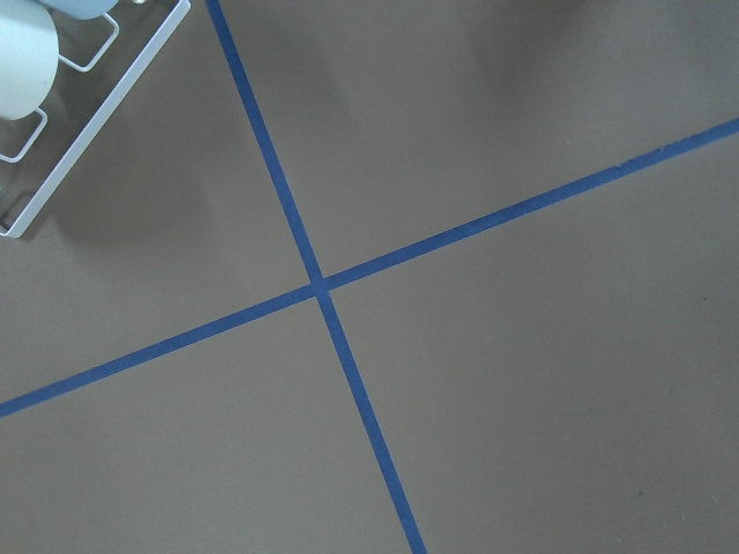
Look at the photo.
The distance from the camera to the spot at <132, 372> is 39.9 cm.
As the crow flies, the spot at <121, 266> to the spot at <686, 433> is 42.5 cm.
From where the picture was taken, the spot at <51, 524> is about 39.8 cm away.
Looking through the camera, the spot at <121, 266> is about 40.2 cm away.
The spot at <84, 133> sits 39.4 cm from the camera.
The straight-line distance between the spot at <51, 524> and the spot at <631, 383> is 43.6 cm.
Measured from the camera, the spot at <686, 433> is 37.6 cm away.
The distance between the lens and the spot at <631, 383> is 37.9 cm.
